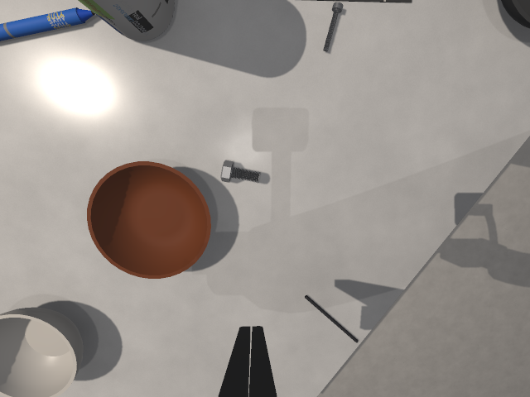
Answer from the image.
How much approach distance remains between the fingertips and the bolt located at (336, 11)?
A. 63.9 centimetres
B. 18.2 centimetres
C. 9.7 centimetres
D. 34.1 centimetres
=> C
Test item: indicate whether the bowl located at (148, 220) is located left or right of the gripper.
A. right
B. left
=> B
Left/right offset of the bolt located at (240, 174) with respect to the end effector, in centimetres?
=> left: 1.1 centimetres
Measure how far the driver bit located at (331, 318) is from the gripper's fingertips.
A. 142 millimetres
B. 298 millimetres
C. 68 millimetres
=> A
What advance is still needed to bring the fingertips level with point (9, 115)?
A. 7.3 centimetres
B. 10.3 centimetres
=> B
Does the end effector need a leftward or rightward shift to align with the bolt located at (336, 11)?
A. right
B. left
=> A
